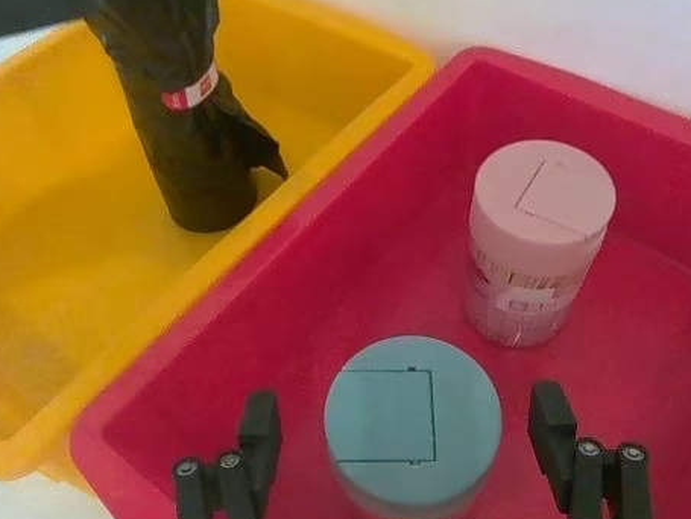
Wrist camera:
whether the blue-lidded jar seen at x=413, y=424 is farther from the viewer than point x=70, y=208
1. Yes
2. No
2
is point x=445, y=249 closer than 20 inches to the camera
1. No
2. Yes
2
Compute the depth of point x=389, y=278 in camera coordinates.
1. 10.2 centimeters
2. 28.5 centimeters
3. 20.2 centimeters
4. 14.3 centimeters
2
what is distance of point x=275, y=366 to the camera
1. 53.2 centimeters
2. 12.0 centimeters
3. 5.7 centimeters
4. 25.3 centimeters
4
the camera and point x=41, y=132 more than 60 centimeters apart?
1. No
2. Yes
1
